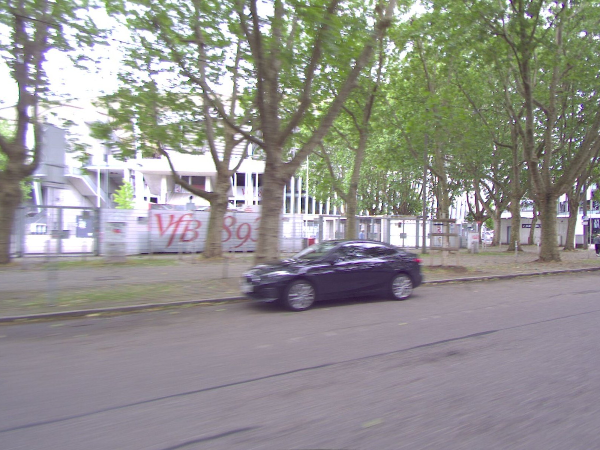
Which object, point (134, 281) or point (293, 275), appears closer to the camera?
point (293, 275)

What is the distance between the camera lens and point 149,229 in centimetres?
2205

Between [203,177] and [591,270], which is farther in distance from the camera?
[203,177]

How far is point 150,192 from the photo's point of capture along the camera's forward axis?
256 ft

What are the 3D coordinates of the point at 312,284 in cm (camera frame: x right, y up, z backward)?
(27, -120, -767)

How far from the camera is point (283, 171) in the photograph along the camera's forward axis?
444 inches

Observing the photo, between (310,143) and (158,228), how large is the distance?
14081 mm

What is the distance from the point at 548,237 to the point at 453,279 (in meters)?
9.99

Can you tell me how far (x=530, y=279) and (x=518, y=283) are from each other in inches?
56.7

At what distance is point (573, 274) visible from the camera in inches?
530

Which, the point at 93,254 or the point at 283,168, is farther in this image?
the point at 93,254

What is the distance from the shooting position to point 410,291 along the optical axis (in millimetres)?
9568

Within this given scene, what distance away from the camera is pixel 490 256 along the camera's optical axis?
2081cm

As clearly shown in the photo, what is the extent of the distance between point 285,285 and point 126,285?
4816mm

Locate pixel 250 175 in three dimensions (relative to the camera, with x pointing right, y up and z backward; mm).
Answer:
(-10142, 9803, -76634)

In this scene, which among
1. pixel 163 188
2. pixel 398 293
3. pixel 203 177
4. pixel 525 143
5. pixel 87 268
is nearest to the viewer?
pixel 398 293

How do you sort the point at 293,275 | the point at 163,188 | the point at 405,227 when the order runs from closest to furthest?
the point at 293,275 < the point at 405,227 < the point at 163,188

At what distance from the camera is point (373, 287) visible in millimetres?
8370

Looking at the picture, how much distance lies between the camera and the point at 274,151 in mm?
11140

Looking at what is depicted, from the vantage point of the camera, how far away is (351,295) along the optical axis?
893 cm

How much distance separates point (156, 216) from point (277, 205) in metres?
13.3

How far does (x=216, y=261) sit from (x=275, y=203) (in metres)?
5.46

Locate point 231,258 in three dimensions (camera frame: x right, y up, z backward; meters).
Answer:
(-3.04, -1.46, -16.79)
